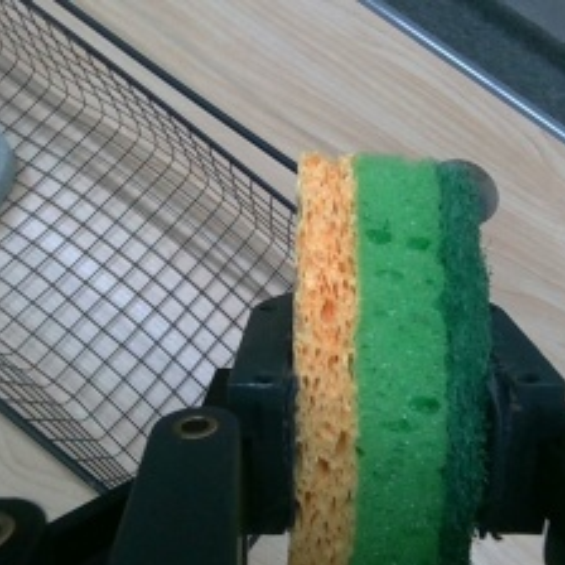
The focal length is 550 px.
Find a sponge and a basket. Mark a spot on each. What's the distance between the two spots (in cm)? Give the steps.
Sponge: pixel (392, 344), depth ≈ 7.6 cm
Basket: pixel (76, 306), depth ≈ 29.9 cm
Gap in the image plane ≈ 14.6 cm
Depth gap = 29.9 - 7.6 = 22.3 cm
Straight-line distance = √(gap in the image plane² + depth gap²) = √(14.6² + 22.3²) = 26.7 cm
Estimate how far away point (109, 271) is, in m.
0.307
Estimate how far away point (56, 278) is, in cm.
30.3
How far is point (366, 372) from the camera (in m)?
0.076
